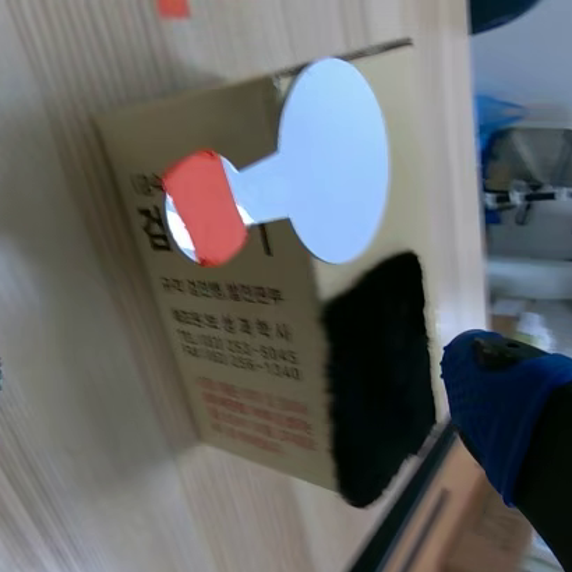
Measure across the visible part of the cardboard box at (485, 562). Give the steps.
Actual size ≈ 7.8 cm
Endpoints: (446, 556), (520, 568)
Apparent size = √((520 − 446)² + (568 − 556)²) = 75 px
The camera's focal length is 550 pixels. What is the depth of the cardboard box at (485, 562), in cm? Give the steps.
Depth = focal length × actual size / apparent size = 550 × 7.8 / 75 = 57.2 cm
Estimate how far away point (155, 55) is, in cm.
25.3
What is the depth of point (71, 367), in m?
0.239
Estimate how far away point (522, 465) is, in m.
0.093
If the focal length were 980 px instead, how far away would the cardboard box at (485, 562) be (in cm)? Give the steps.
Depth = focal length × actual size / apparent size = 980 × 7.8 / 75 = 101.9 cm
